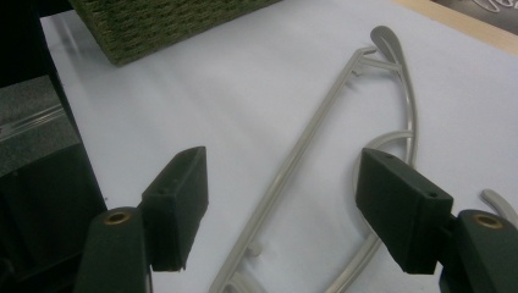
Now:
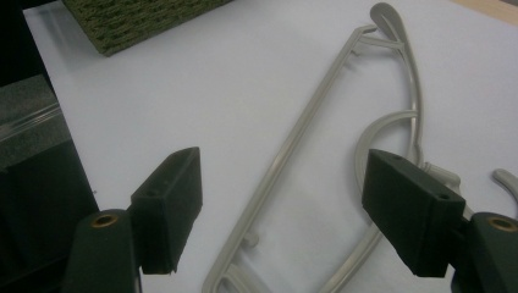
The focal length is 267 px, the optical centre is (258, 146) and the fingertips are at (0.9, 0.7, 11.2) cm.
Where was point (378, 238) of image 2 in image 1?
[373, 251]
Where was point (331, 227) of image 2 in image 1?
[330, 240]
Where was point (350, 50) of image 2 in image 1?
[351, 70]
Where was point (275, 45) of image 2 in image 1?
[280, 62]
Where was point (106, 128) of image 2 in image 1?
[117, 136]
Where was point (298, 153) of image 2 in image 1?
[300, 168]
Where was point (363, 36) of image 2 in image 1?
[363, 57]
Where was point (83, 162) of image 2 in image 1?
[94, 167]
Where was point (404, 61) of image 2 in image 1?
[402, 83]
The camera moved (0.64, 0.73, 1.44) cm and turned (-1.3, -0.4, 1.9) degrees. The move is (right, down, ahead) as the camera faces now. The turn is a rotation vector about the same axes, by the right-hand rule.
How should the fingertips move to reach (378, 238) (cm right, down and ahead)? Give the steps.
Same point in image 1: (373, 251)
Lens distortion: small
Without the rotation = (373, 251) rotated by (1.3, 0.4, -1.9) degrees = (378, 241)
Shift in y = 241 − 238 = 3 px, too small to triangulate
Depth ≈ 19.0 cm
Right of the camera = (x − centre x) × depth / focal length = (378 − 258) × 19.0 / 267 = 8.5 cm
Down from the camera = (y − centre y) × depth / focal length = (238 − 146) × 19.0 / 267 = 6.5 cm
Offset = (right, down, depth) − fingertips = (8.5, 6.5, 19.0) − (0.9, 0.7, 11.2) = (7.6, 5.8, 7.8) cm
If I closed now, would that point be between the fingertips? no
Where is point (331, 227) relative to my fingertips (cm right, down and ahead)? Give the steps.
Same point in image 1: (330, 240)
Lens distortion: small
Without the rotation = (330, 240) rotated by (1.3, 0.4, -1.9) degrees = (334, 231)
Shift in y = 231 − 227 = 4 px, too small to triangulate
Depth ≈ 20.1 cm
Right of the camera = (x − centre x) × depth / focal length = (331 − 258) × 20.1 / 267 = 5.5 cm
Down from the camera = (y − centre y) × depth / focal length = (227 − 146) × 20.1 / 267 = 6.1 cm
Offset = (right, down, depth) − fingertips = (5.5, 6.1, 20.1) − (0.9, 0.7, 11.2) = (4.6, 5.4, 8.9) cm
If I closed now, would that point be between the fingertips? no
